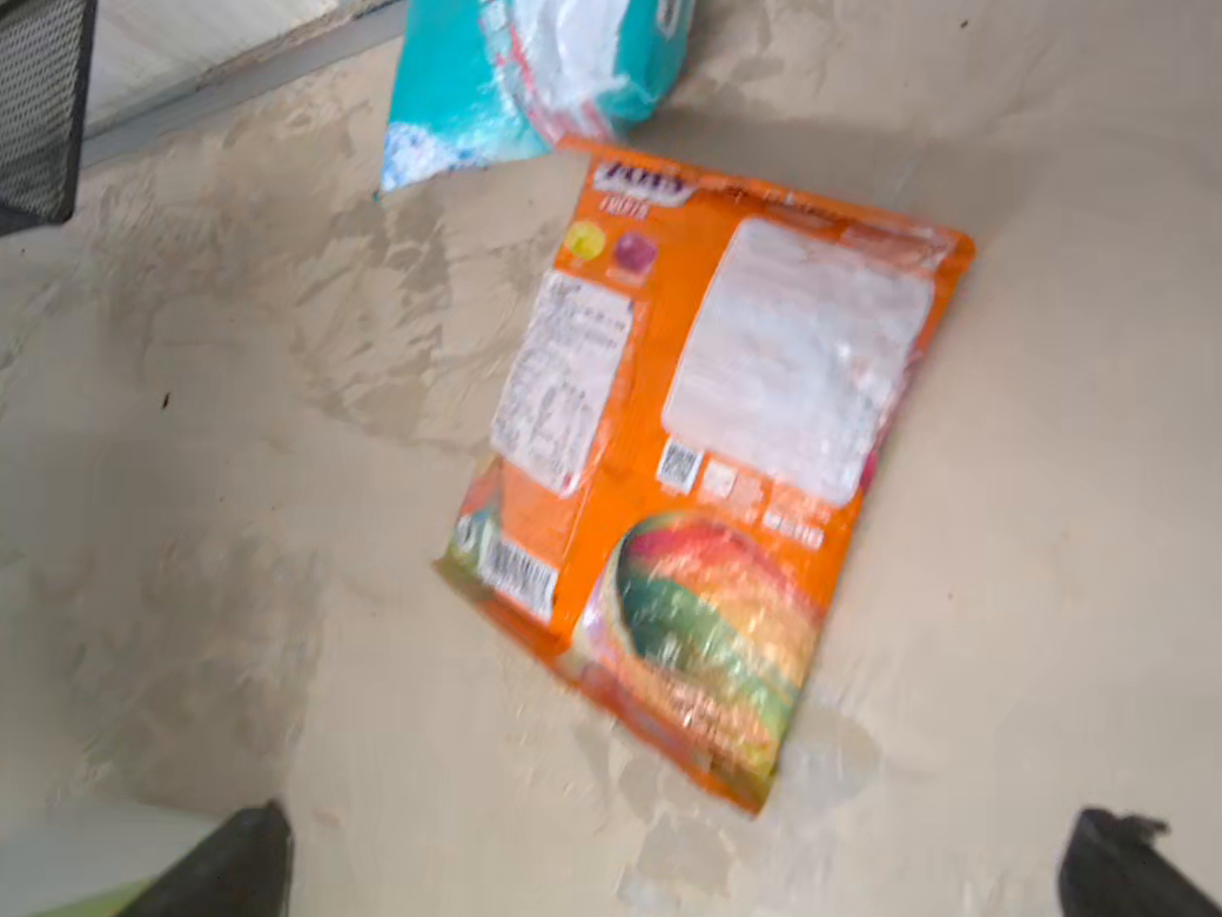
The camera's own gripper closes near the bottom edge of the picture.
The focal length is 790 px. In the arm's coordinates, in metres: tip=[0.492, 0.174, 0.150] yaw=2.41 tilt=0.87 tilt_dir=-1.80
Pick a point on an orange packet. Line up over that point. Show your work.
Orange packet: at (716, 473)
Going straight down, the gripper lands at: (926, 756)
Offset right in the picture ~ -0.045 m
Offset up in the picture ~ 0.068 m
Picture right, in the arm's axes = (cos(yaw), sin(yaw)) = (cos(2.41), sin(2.41)) = (-0.744, 0.668)
Picture up, in the arm's axes = (-sin(yaw), cos(yaw)) = (-0.668, -0.744)
Move = offset right * picture right + offset up * picture up = -0.045 * (-0.744, 0.668) + 0.068 * (-0.668, -0.744) = (-0.012, -0.081) m
New position = tip + move = (0.492, 0.174) + (-0.012, -0.081) = (0.480, 0.093) m
Length of the move = sqrt((-0.012)**2 + (-0.081)**2) = 0.082 m
Lined up before moving (within 0.02 m)? 0.082 >= 0.02, so no
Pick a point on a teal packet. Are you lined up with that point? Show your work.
Teal packet: at (570, 22)
Going straight down, the gripper lands at: (926, 756)
Offset right in the picture ~ -0.090 m
Offset up in the picture ~ 0.214 m
Picture right, in the arm's axes = (cos(yaw), sin(yaw)) = (cos(2.41), sin(2.41)) = (-0.744, 0.668)
Picture up, in the arm's axes = (-sin(yaw), cos(yaw)) = (-0.668, -0.744)
Move = offset right * picture right + offset up * picture up = -0.090 * (-0.744, 0.668) + 0.214 * (-0.668, -0.744) = (-0.076, -0.219) m
New position = tip + move = (0.492, 0.174) + (-0.076, -0.219) = (0.416, -0.045) m
Length of the move = sqrt((-0.076)**2 + (-0.219)**2) = 0.232 m
Lined up (within 0.02 m)? 0.232 >= 0.02, so no
